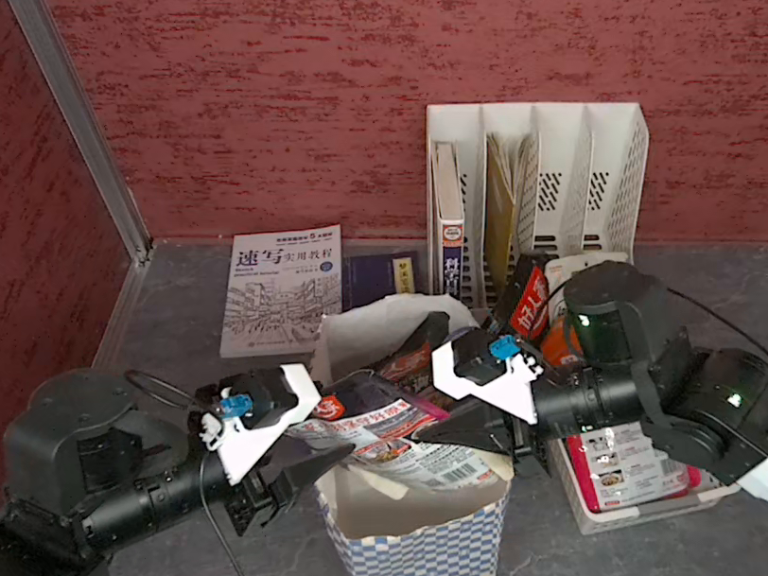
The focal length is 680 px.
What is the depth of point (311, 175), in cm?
116.1
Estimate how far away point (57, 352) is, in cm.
101.8
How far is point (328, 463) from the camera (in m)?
0.522
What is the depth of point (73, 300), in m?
1.061
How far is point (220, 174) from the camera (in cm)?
116.3
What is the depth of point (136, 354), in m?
1.088
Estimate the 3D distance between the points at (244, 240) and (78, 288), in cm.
27.8
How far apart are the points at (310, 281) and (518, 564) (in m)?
0.562
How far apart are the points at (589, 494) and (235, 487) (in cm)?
53.3
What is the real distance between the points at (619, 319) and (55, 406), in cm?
35.9
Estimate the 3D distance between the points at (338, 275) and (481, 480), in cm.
60.6
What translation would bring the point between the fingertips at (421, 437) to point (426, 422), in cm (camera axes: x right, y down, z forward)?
0.4, -1.6, -1.6
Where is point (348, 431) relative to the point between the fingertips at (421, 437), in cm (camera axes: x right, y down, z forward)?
-5.9, -0.9, -2.3
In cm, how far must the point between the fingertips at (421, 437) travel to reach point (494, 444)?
6.8
